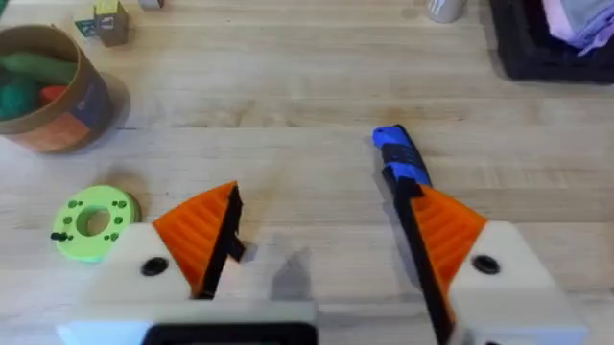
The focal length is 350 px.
### How far does the bucket located at (48,91) lie from the point of view of this shot (cm)? Just the number.
42.5

### I'd like the distance from the camera to the surface at (13,67). (Unit: cm) Just the number.
42.2

### How much distance lies between the surface at (127,25) and the blue screwdriver located at (398,157), point to point (cm)? Just the number.
46.7

### How far does the camera sit from the blue screwdriver located at (398,157) (cm)? Just the number.
43.1

### how far away is the surface at (14,233) from the camera in this shot
(Unit: cm) Just the number.
41.8

### I'd like the distance from the camera to the surface at (127,25). (Unit: cm) Just the number.
55.2

### Camera-wise, the surface at (565,80) or the surface at (263,251), which is closer?
surface at (263,251)

### distance camera the surface at (6,174)
(Unit: cm) Just the number.
44.8

